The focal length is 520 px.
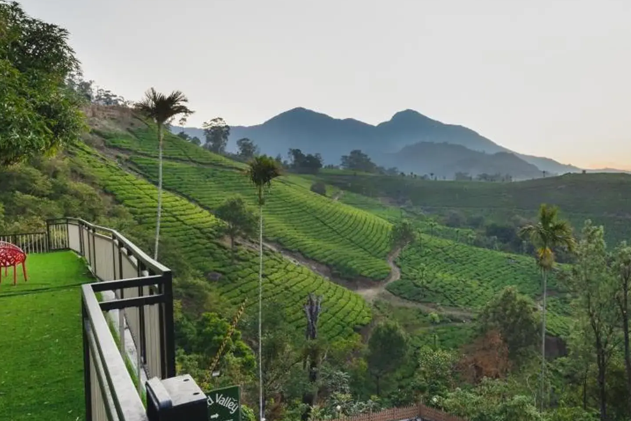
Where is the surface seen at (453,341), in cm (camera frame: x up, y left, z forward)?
(-944, -1022, 3645)

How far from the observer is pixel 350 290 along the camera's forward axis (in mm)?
46160

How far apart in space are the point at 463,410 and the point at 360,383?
11251mm

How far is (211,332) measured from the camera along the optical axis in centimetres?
2512

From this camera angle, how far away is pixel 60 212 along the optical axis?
2940 cm

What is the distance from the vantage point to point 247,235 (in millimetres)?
42731

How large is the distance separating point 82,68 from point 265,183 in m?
8.87

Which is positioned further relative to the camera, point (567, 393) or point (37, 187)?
point (37, 187)

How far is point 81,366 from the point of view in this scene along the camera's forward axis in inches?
228

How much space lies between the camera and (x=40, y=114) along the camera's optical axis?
421 inches

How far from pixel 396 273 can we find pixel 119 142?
3605 centimetres

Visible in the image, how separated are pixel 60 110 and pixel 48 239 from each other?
10082 millimetres

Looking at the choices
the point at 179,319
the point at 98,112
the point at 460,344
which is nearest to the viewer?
the point at 179,319

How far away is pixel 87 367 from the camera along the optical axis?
10.7 ft

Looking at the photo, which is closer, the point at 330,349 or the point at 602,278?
the point at 602,278

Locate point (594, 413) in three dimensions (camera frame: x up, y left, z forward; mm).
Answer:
(-8979, -12422, 21478)

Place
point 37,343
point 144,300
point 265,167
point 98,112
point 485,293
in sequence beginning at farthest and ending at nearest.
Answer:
point 98,112 > point 485,293 > point 265,167 > point 37,343 > point 144,300

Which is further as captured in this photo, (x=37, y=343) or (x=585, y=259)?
(x=585, y=259)

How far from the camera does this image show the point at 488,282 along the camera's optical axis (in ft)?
168

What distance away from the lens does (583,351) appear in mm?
24487

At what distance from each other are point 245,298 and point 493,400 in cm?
1941

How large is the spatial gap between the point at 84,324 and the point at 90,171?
48.4m

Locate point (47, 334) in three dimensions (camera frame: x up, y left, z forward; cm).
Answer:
(-154, 324, 717)
